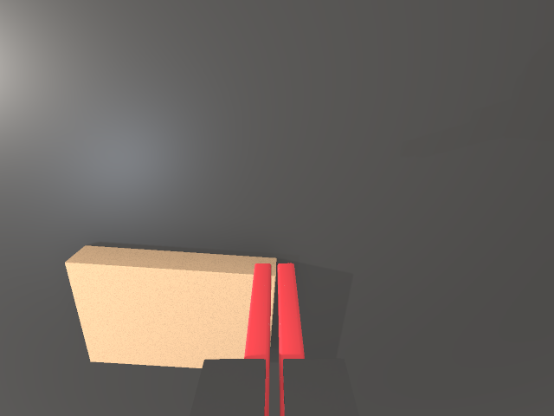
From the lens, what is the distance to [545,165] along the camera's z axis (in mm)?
242

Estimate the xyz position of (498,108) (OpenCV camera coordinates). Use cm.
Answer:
(17.2, -7.7, 22.5)

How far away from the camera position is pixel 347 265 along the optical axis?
0.284 meters

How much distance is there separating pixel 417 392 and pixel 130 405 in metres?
0.362

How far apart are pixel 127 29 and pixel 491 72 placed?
26.8 centimetres

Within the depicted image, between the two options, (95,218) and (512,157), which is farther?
(95,218)

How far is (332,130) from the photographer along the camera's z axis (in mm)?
234

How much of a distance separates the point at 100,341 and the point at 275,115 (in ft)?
0.901

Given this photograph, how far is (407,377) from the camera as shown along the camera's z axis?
344 millimetres

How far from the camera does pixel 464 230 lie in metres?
0.267

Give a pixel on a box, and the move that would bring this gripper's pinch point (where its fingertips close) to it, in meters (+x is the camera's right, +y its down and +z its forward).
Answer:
(163, 304), offset (-0.104, 0.059, 0.131)

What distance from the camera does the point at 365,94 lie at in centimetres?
22.3

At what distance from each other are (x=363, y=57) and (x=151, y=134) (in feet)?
0.578

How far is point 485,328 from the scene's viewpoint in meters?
0.313

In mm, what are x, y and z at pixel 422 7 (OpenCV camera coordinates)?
(101, -139, 200)

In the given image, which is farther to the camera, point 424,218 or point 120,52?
point 424,218

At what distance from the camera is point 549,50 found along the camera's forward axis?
210mm

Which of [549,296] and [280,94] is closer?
[280,94]
